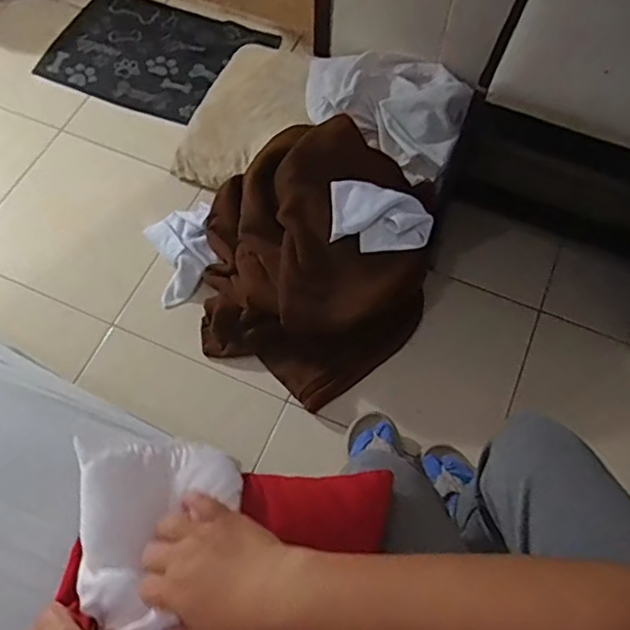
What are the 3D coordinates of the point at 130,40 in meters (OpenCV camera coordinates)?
(-0.477, -0.703, 1.537)

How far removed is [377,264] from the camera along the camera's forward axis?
1069 millimetres

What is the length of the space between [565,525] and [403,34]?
104.0 cm

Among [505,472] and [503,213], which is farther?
[503,213]

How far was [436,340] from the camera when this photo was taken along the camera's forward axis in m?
1.274

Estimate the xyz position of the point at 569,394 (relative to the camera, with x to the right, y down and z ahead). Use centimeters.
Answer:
(52.5, 16.7, 124.6)

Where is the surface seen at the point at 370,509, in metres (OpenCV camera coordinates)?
(0.049, 0.175, 0.532)

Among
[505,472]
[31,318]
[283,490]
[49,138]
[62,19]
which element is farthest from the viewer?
[62,19]

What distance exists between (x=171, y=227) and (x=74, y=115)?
42.5 centimetres

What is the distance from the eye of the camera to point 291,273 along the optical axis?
1080 millimetres

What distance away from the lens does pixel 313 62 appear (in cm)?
130.4

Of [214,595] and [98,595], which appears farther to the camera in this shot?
[98,595]

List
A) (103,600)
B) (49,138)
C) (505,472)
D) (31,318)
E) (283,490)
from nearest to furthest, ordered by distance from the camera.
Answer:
(103,600)
(283,490)
(505,472)
(31,318)
(49,138)

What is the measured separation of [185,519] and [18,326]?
0.942 m

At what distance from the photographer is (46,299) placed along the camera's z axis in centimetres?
123.3

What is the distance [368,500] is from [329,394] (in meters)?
0.599

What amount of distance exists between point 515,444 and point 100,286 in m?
0.939

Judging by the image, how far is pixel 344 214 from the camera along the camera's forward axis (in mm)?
1046

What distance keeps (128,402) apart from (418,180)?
0.719 m

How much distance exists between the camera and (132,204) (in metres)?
1.328

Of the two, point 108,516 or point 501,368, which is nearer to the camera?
point 108,516

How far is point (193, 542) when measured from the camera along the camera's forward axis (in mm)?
407

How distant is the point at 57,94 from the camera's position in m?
1.457
